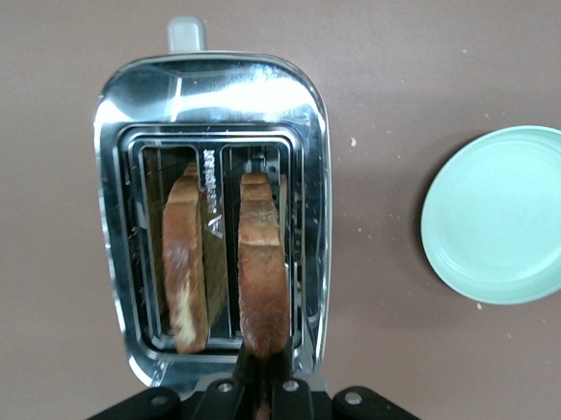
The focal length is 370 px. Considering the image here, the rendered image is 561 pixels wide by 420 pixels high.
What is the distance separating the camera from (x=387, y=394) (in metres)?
0.480

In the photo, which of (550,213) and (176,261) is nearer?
(176,261)

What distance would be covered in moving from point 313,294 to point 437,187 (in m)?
0.214

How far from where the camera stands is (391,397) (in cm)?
48.1

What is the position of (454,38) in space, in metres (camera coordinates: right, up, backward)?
(0.177, 0.175, -0.375)

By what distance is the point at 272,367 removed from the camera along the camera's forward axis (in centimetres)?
13.4

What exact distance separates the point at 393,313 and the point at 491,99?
266 millimetres

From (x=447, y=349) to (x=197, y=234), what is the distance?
39.1 cm

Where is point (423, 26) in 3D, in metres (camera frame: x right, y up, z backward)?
(0.145, 0.186, -0.374)

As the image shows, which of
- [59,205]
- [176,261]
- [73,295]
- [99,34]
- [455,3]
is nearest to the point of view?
[176,261]

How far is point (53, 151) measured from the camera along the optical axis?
42.7 centimetres

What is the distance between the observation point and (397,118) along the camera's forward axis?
39.6 centimetres

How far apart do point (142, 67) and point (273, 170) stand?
0.100 meters

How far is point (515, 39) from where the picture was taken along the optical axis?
371 mm

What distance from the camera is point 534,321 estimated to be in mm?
443

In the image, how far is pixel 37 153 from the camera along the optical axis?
0.429 m

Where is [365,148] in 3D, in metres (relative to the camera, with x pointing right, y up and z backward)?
(0.093, 0.067, -0.406)

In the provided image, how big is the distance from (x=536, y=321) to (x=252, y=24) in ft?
1.565

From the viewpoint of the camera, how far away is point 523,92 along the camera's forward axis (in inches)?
15.06

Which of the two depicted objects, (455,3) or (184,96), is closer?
(184,96)

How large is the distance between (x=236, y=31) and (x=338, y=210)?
21.9 cm

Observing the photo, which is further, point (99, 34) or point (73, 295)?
point (73, 295)

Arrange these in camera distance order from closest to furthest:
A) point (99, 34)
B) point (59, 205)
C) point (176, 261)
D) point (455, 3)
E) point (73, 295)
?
1. point (176, 261)
2. point (455, 3)
3. point (99, 34)
4. point (59, 205)
5. point (73, 295)
